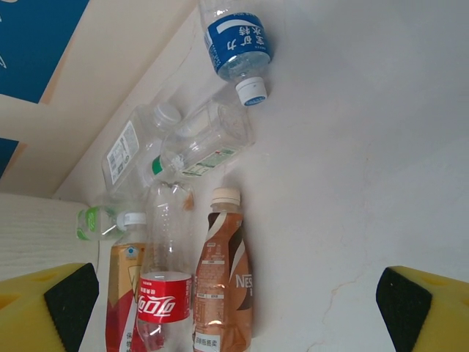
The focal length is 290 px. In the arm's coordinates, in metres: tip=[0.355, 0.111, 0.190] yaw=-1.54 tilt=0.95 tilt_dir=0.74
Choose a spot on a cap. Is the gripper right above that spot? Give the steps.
Cap: at (251, 91)
Where the gripper would land: (389, 254)
Error right in the picture ≈ -0.111 m
Error up in the picture ≈ 0.163 m
Picture right, in the arm's axes = (cos(yaw), sin(yaw)) = (cos(-1.54), sin(-1.54)) = (0.031, -1.000)
Picture up, in the arm's axes = (-sin(yaw), cos(yaw)) = (1.000, 0.031)
Move = error right * picture right + error up * picture up = -0.111 * (0.031, -1.000) + 0.163 * (1.000, 0.031) = (0.160, 0.116) m
New position = tip + move = (0.355, 0.111) + (0.160, 0.116) = (0.515, 0.227) m
Length of the move = sqrt(0.160^2 + 0.116^2) = 0.198 m
Lined up (within 0.02 m)? 0.198 >= 0.02, so no
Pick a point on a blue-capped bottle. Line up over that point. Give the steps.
Blue-capped bottle: at (237, 43)
Where the gripper would land: (389, 254)
Error right in the picture ≈ -0.108 m
Error up in the picture ≈ 0.204 m
Picture right, in the arm's axes = (cos(yaw), sin(yaw)) = (cos(-1.54), sin(-1.54)) = (0.031, -1.000)
Picture up, in the arm's axes = (-sin(yaw), cos(yaw)) = (1.000, 0.031)
Move = error right * picture right + error up * picture up = -0.108 * (0.031, -1.000) + 0.204 * (1.000, 0.031) = (0.201, 0.114) m
New position = tip + move = (0.355, 0.111) + (0.201, 0.114) = (0.556, 0.225) m
Length of the move = sqrt(0.201^2 + 0.114^2) = 0.231 m
Lined up to begin with (within 0.02 m)? 0.231 >= 0.02, so no
